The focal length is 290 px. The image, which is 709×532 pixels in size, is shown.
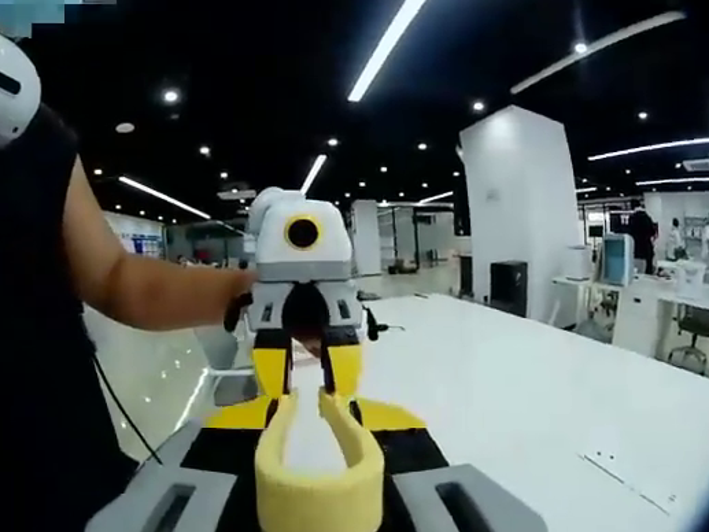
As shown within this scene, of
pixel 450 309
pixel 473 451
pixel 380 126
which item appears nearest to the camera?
pixel 473 451

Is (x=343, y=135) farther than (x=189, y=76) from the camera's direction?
Yes

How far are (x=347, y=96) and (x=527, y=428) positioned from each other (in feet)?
9.163

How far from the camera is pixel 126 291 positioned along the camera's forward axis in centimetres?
27.1

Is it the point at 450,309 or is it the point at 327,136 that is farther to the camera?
the point at 327,136

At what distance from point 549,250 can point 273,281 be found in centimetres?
316.3

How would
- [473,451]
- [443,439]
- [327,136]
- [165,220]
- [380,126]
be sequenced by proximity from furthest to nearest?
[165,220]
[327,136]
[380,126]
[443,439]
[473,451]

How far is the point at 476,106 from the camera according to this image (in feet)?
8.835

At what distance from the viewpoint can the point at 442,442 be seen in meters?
0.485

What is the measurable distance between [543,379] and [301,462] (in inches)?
26.61

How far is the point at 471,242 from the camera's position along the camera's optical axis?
151.74 inches

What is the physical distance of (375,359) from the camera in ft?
3.088

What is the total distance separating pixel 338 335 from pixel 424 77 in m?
3.060

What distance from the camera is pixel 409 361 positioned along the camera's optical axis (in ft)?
2.983

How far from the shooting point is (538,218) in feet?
8.297

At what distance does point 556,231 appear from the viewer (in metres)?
2.591

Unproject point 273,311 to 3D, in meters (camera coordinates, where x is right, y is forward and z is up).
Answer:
(-0.057, 0.197, -0.032)

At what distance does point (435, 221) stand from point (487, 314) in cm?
459.5

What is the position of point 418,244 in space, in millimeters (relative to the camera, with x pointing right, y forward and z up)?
(1315, 5806, 433)

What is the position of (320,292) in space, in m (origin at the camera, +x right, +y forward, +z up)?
(-0.027, 0.226, -0.021)

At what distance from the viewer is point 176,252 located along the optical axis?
561.0 cm

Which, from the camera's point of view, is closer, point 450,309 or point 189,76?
point 450,309

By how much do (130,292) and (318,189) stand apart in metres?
5.612
